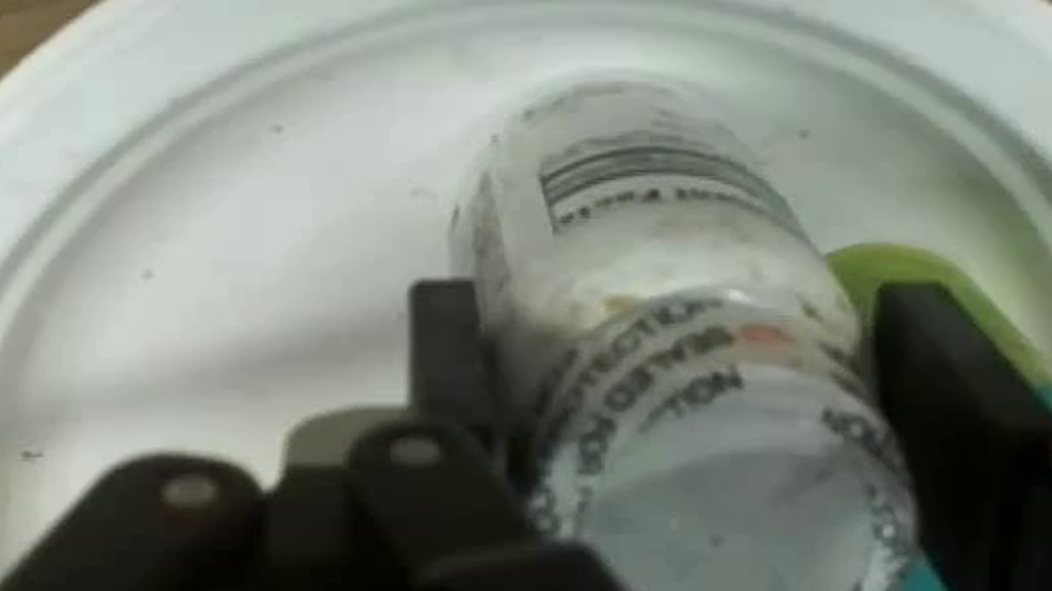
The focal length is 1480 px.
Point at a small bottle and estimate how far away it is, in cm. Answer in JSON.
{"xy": [672, 326], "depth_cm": 14.7}
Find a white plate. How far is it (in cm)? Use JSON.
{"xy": [158, 239], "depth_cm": 22.1}
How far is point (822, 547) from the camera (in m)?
0.146
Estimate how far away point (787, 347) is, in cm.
14.5
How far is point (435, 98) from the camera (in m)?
0.213
